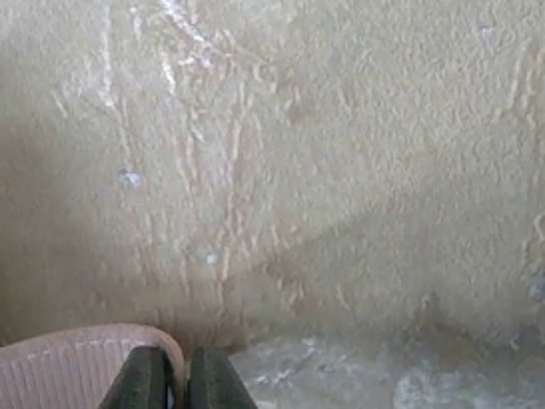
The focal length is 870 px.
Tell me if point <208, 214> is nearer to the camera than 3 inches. No.
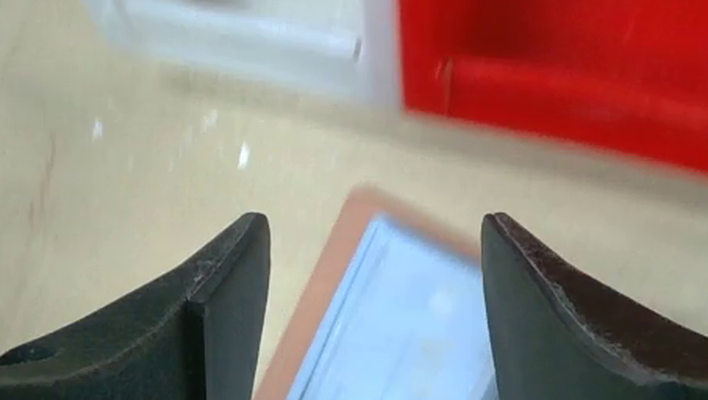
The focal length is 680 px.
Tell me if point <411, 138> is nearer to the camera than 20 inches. Yes.
